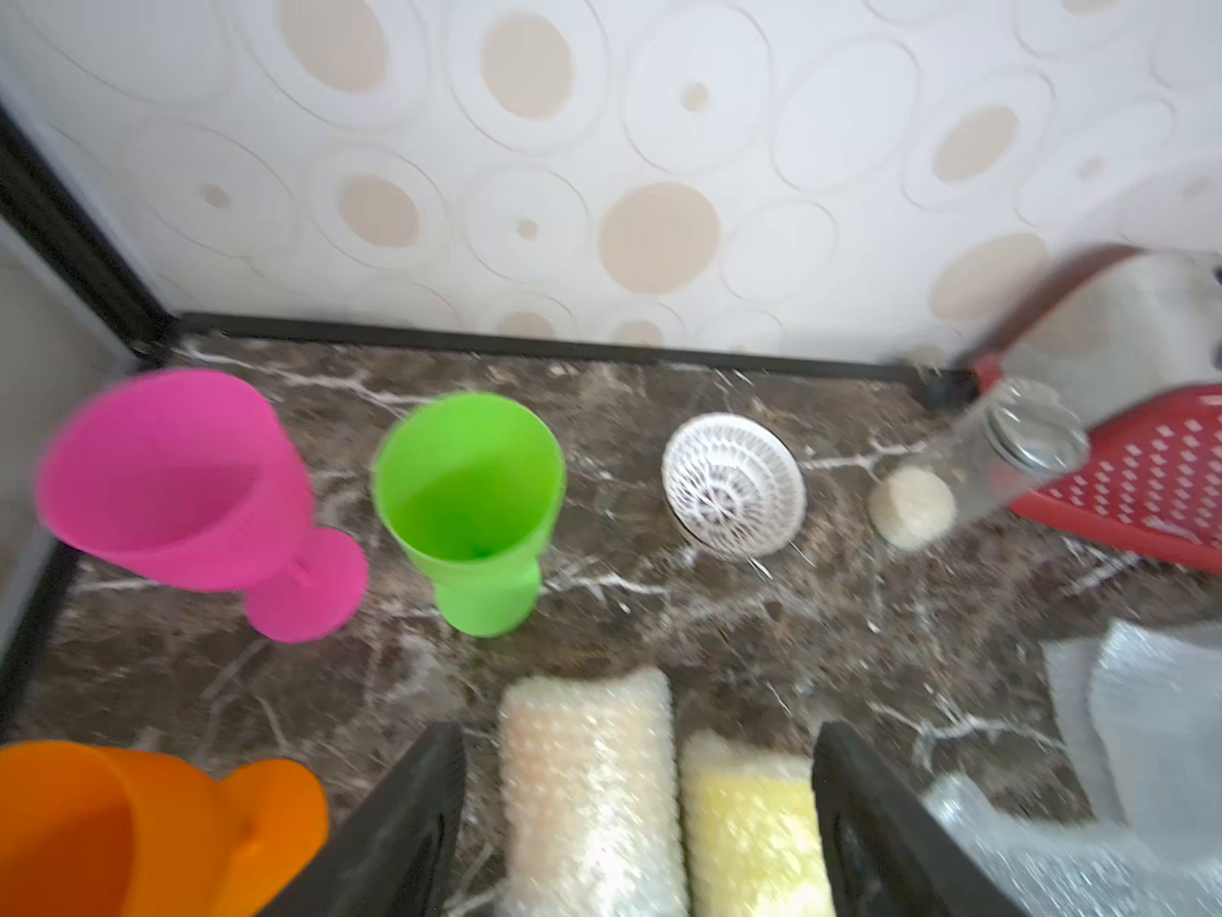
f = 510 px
Between the small white lattice bowl and the bubble wrap tube at (586,733), the one more in the foreground is the bubble wrap tube.
The distance from the small white lattice bowl at (729,469) to the bubble wrap tube at (586,733) is 23.7 cm.
Measured across, the small white lattice bowl comes to 11.5 cm.
